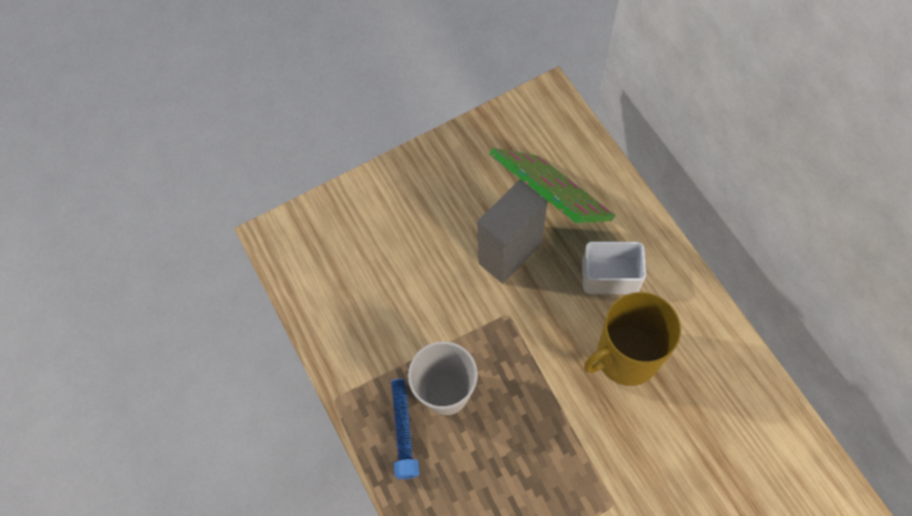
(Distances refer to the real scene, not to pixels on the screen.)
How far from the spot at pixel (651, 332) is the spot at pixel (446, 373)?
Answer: Approximately 27.9 cm.
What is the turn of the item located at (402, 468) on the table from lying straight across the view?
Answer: Approximately 83°.
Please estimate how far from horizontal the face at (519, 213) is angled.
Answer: Approximately 0°.
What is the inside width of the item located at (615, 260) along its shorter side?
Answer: Approximately 5.0 cm.
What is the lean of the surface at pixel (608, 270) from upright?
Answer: Approximately 90°.
